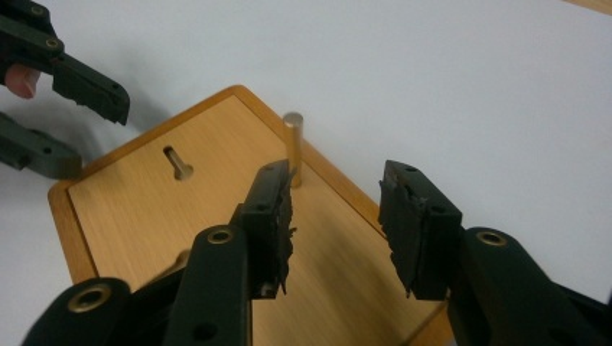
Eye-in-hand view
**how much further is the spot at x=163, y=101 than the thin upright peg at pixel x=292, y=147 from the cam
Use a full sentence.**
In this image, the spot at x=163, y=101 is behind the thin upright peg at pixel x=292, y=147 by roughly 0.090 metres.

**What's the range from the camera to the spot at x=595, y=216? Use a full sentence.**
Judging by eye, the spot at x=595, y=216 is 0.143 metres from the camera.

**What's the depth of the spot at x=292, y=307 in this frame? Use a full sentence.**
Along the camera's viewing axis, the spot at x=292, y=307 is 0.115 metres out.

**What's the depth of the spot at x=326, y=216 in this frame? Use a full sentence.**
The spot at x=326, y=216 has a depth from the camera of 0.134 metres.

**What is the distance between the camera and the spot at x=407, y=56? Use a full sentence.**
Relative to the camera, the spot at x=407, y=56 sits at a depth of 0.225 metres.

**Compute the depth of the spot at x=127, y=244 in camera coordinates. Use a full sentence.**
The z-distance from the camera to the spot at x=127, y=244 is 0.137 metres.

